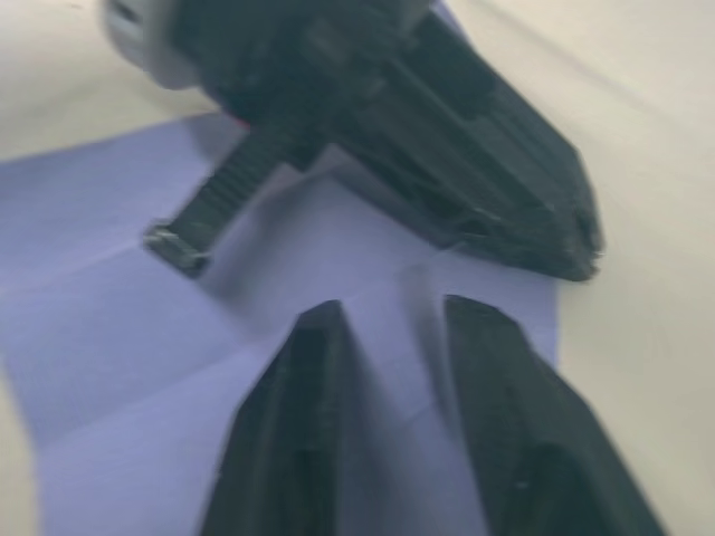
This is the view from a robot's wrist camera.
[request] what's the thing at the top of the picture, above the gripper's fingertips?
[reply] it's a dark, blurry mechanical-looking thing with a thick tapered arm and a thinner bar sticking out.
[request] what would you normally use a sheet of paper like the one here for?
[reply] it's normally used for writing, drawing or folding.
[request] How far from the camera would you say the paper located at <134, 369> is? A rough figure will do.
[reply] Roughly 9 centimeters
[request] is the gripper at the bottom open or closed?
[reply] it's open, with a gap between its two fingers.
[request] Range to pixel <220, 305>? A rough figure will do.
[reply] Roughly 10 centimeters
